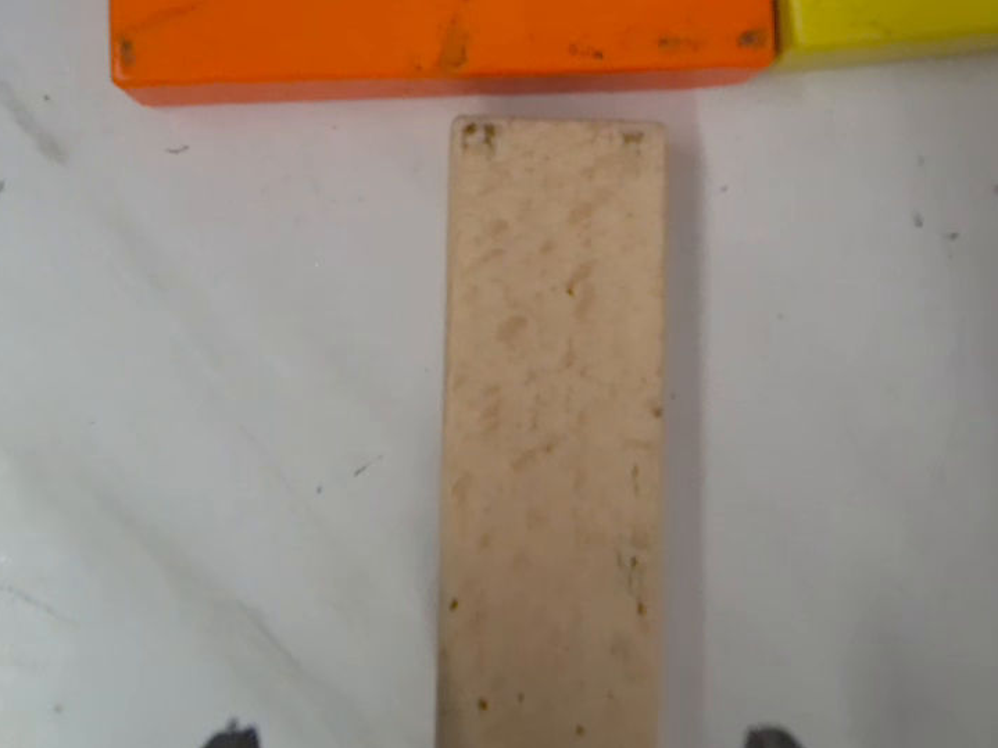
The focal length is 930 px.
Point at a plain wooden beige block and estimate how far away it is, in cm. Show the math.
Position in the image: (557, 186)
Edge pixels: (441, 480), (659, 484)
Apparent size = sqrt((659 - 441)^2 + (484 - 480)^2) = 218 px
Actual size ≈ 2.9 cm
Depth = focal length * actual size / apparent size = 930 * 2.9 / 218 = 12.4 cm
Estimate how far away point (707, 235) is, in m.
0.139
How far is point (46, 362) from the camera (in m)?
0.132
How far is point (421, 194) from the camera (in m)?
0.137
